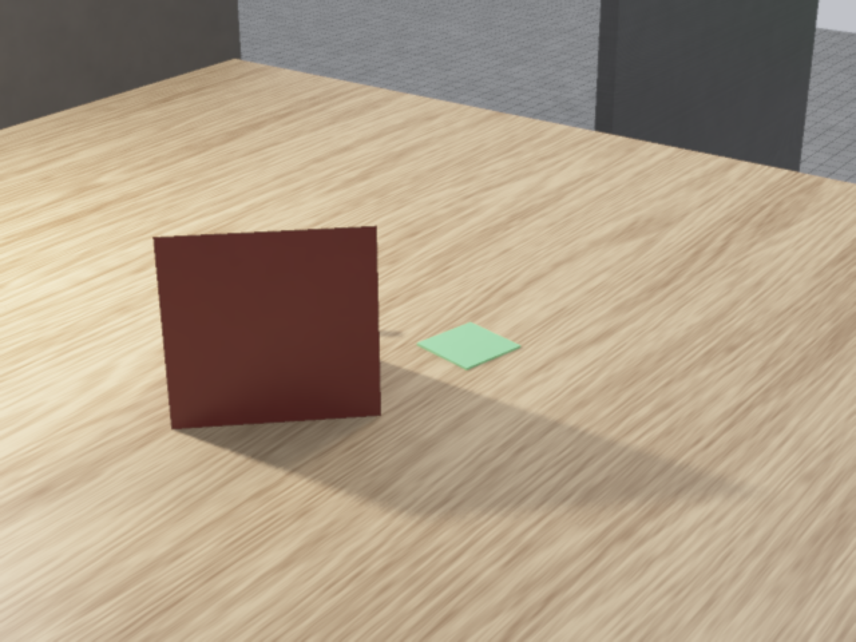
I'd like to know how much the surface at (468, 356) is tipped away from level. 0 degrees
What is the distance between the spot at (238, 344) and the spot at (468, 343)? 8 inches
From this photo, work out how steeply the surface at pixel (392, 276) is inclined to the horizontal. 0 degrees
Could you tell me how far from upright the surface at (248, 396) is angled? 0 degrees
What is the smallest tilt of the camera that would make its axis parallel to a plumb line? 65 degrees
